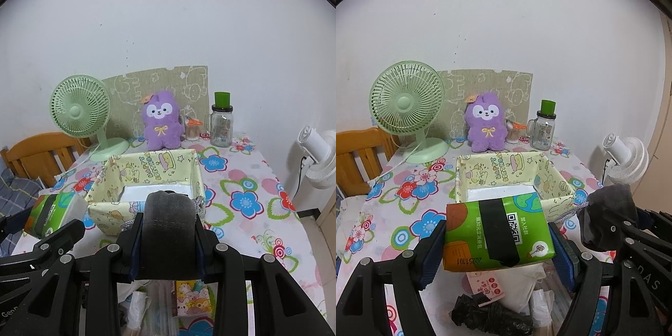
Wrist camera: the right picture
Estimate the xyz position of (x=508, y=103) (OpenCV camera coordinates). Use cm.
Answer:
(2.0, -26.1, 60.9)

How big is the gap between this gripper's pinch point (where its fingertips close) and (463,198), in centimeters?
14.0

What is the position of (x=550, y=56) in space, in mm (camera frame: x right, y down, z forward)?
(192, -460, 517)

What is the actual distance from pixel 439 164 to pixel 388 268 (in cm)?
44.3

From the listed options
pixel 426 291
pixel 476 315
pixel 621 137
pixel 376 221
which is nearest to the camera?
pixel 476 315

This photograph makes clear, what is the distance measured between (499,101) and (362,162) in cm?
70.8

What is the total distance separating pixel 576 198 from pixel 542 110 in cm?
32.1

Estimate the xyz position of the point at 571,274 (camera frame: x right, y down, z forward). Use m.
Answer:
(0.035, 0.052, 0.061)

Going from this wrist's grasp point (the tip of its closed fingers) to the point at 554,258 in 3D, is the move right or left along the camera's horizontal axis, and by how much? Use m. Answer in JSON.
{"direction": "right", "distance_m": 0.041}

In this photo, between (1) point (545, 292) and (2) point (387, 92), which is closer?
(1) point (545, 292)

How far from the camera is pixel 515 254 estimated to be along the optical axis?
0.09 meters

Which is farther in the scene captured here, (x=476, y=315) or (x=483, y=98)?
(x=483, y=98)

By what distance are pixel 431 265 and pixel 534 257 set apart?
0.199ft

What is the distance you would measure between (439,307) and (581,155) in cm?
90.7

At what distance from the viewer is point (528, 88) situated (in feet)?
1.92

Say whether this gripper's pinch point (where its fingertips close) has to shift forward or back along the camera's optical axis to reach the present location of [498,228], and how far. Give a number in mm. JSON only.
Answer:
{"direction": "back", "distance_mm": 30}

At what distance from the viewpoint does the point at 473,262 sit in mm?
82

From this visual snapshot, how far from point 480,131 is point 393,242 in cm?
41.3

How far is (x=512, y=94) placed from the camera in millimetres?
589

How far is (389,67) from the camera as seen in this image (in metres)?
0.26

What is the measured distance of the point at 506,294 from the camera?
168 millimetres

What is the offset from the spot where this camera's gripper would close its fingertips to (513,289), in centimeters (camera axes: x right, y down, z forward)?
(2.3, 12.5, 4.7)

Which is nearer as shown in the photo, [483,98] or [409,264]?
[409,264]

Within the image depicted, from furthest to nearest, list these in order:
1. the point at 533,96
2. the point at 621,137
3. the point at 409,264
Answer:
1. the point at 621,137
2. the point at 533,96
3. the point at 409,264

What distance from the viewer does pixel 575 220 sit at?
0.32 m

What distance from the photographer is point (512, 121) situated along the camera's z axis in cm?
60.3

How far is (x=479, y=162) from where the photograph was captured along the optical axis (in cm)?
33.5
